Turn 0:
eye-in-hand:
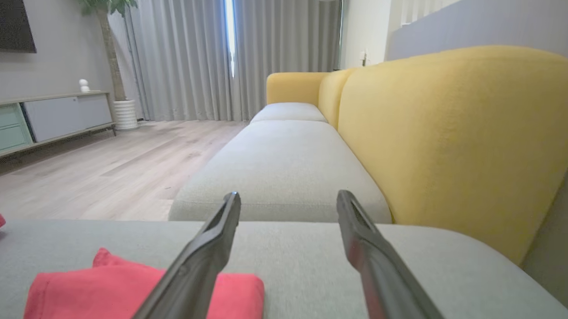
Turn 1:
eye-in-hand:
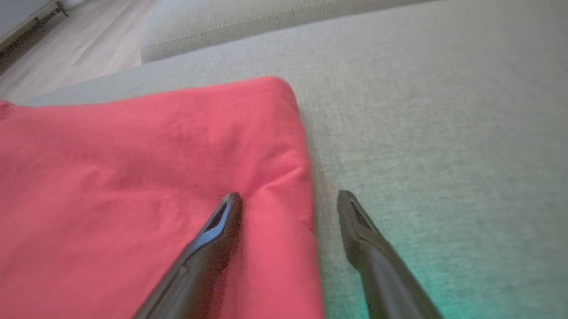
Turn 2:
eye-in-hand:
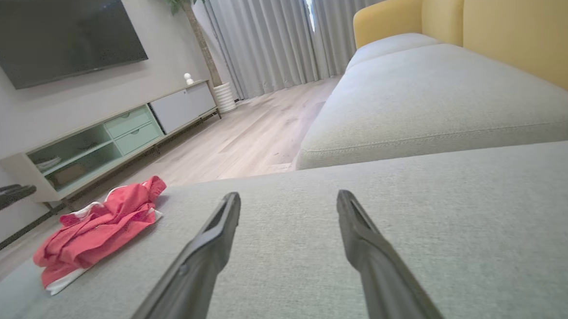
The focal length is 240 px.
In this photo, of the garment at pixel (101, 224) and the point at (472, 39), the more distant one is the point at (472, 39).
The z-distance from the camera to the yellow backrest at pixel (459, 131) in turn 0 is 44.4 cm.
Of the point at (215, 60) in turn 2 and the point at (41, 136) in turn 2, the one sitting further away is the point at (215, 60) in turn 2.
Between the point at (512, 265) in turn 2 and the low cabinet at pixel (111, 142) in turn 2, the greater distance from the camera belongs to the low cabinet at pixel (111, 142) in turn 2.
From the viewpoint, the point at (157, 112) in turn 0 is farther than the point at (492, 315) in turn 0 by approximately 346.7 cm.
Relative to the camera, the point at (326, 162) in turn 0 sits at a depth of 74.8 cm.
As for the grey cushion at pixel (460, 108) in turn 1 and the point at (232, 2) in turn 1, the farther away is the point at (232, 2) in turn 1.
